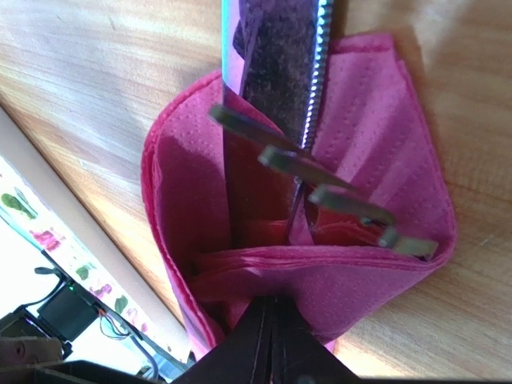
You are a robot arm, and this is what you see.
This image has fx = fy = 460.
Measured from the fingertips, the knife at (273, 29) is 10 cm away.
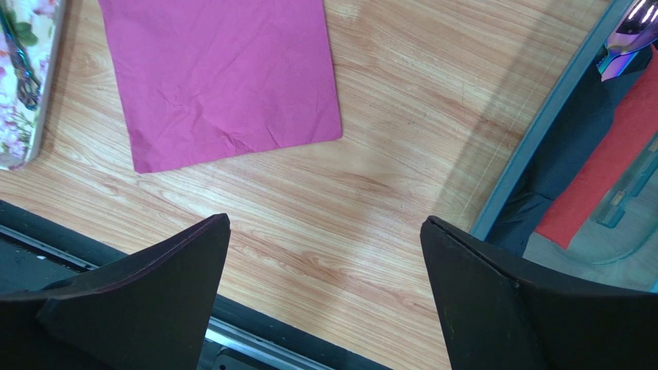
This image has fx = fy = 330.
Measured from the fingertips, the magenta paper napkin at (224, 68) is 21 cm away.
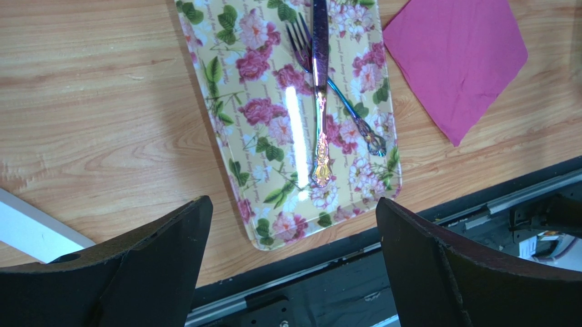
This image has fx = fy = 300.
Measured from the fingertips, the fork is 23 cm away.
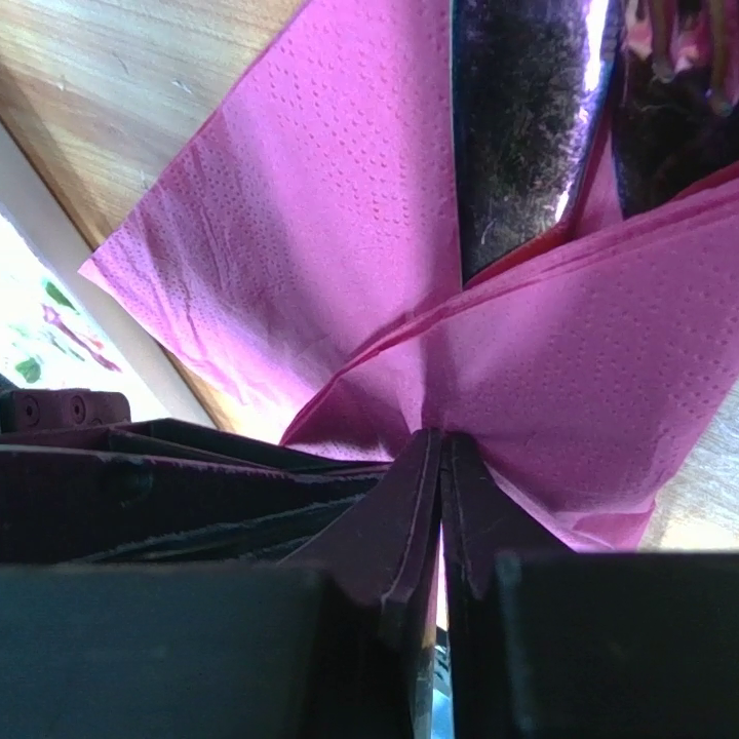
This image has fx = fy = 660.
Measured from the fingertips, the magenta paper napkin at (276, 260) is 5 cm away.
